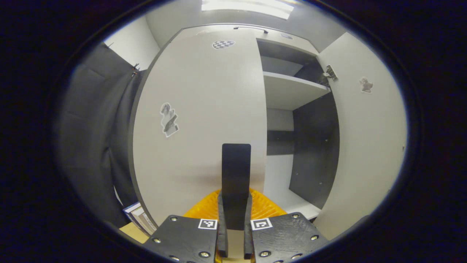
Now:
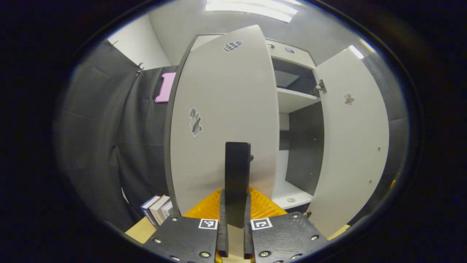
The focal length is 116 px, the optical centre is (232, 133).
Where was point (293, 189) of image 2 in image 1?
[297, 201]
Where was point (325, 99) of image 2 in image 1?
[337, 88]
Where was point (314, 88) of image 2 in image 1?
[322, 77]
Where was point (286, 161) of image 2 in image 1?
[290, 167]
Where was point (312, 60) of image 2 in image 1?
[313, 47]
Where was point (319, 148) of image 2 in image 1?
[331, 151]
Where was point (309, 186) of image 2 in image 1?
[317, 198]
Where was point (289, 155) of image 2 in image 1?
[293, 160]
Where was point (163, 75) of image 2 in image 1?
hidden
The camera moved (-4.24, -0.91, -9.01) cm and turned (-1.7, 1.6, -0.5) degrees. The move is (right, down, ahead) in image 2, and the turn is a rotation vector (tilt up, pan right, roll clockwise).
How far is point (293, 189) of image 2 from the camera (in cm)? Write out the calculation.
Same point in image 1: (297, 201)
Lens distortion: too large to triangulate
Estimated depth ~ 42.2 cm
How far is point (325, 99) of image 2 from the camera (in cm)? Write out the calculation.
Same point in image 1: (337, 88)
Lens distortion: too large to triangulate
Estimated depth ~ 28.9 cm
